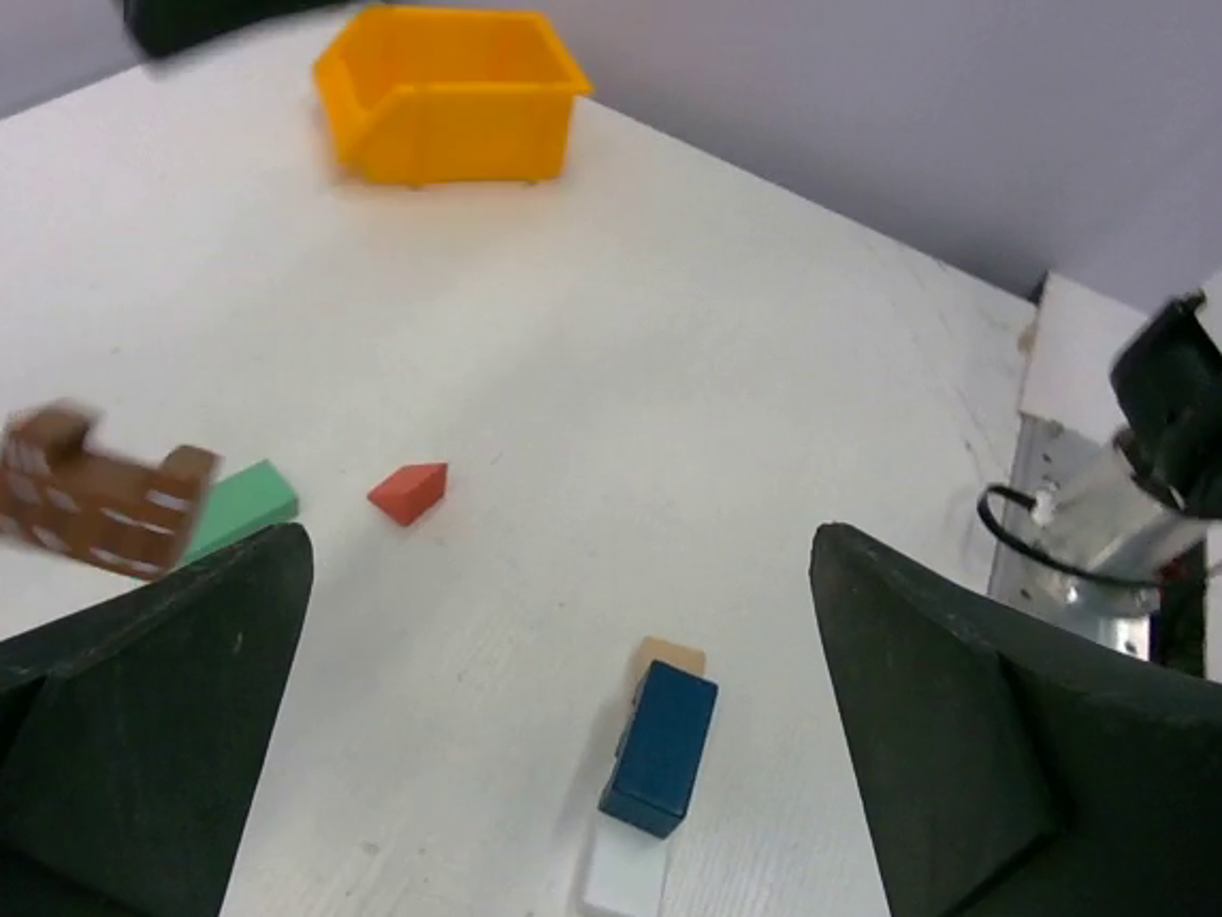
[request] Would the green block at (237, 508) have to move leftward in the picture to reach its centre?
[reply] No
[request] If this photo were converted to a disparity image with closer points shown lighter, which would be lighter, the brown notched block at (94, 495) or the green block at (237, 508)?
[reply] The brown notched block
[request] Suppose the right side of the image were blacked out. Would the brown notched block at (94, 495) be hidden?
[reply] No
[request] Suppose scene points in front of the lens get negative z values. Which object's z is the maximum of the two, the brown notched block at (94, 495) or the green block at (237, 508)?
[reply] The brown notched block
